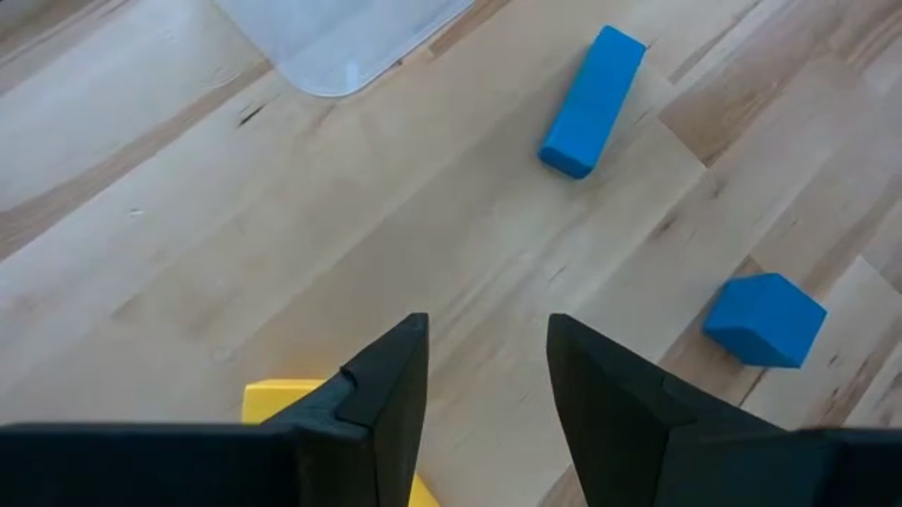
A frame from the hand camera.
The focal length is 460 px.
Suppose the blue cube located at (x=765, y=317) gets towed away from the yellow block located at (x=271, y=395). Which side of the blue cube located at (x=765, y=317) is at the front, left or right?
(A) right
(B) left
A

Of two statements, 'the yellow block located at (x=271, y=395) is left of the centre' and 'the yellow block located at (x=271, y=395) is right of the centre', which is false, the first or the second?
(A) the second
(B) the first
A

A person stands in front of the camera, facing it. Which of their hands, right or left, is nearer to the blue cube located at (x=765, y=317)?
(A) right
(B) left
B

